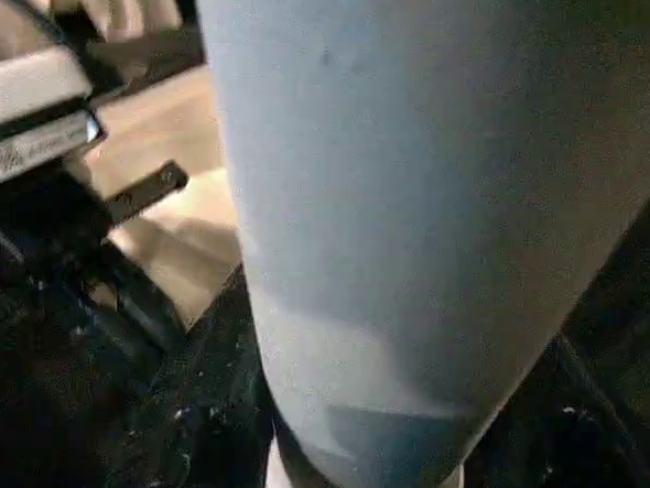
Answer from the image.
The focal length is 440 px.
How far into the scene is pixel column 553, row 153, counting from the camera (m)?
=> 0.040 m
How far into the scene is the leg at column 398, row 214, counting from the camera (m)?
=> 0.045 m
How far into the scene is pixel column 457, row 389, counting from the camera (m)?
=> 0.063 m
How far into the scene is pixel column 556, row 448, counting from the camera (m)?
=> 0.066 m
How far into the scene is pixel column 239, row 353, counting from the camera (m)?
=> 0.074 m
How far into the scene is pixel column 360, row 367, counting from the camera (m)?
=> 0.061 m
